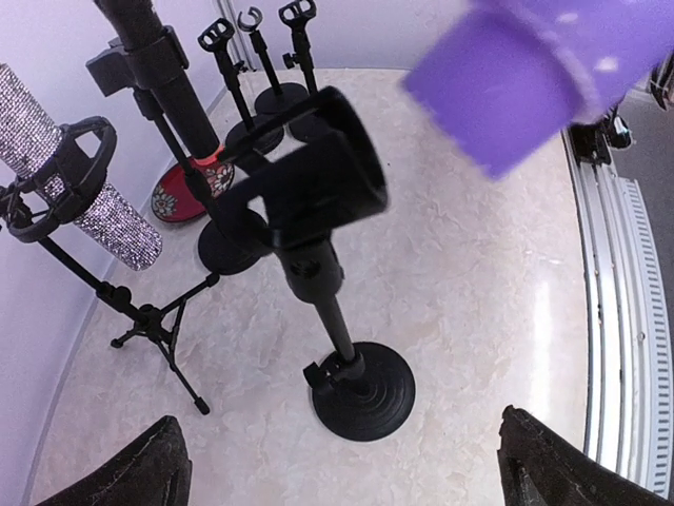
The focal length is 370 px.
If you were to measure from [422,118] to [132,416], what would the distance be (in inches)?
25.78

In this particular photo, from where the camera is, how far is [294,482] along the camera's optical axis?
13.64 inches

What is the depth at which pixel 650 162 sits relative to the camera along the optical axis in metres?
0.49

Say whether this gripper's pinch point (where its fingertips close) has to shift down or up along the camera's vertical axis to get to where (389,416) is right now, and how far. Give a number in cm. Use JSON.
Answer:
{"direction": "down", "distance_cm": 11.9}

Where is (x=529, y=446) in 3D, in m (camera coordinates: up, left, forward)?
(-0.048, -0.047, 0.075)

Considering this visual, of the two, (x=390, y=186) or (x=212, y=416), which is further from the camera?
(x=390, y=186)

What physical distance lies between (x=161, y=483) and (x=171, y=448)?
11 millimetres

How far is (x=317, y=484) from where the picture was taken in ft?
1.12

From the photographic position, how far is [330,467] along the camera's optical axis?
35.1 cm

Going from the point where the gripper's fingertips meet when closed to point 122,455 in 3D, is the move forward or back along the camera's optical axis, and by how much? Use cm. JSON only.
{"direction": "back", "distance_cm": 2.6}

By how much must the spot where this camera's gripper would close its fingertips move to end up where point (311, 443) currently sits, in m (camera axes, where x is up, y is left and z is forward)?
(-0.155, 0.031, 0.274)

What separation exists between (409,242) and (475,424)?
24.3 centimetres

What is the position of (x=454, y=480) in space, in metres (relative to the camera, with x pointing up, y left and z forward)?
(-0.234, -0.120, 0.323)

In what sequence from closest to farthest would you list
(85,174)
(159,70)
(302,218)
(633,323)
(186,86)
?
(302,218), (85,174), (159,70), (186,86), (633,323)

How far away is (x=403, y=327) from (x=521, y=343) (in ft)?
0.47

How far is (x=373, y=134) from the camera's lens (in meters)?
0.61

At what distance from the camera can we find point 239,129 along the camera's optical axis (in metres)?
0.66

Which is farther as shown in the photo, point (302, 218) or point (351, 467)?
point (351, 467)

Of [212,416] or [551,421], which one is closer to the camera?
[551,421]

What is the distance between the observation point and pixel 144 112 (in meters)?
0.32

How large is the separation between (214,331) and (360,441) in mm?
232

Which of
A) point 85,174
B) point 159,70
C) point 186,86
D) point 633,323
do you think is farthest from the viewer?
point 633,323

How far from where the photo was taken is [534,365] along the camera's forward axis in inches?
14.63

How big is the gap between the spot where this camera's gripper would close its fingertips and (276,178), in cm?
7.3

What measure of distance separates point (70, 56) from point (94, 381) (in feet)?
1.61

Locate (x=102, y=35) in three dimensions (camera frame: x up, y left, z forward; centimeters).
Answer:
(35.8, 38.7, 45.2)

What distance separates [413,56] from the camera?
2.496 ft
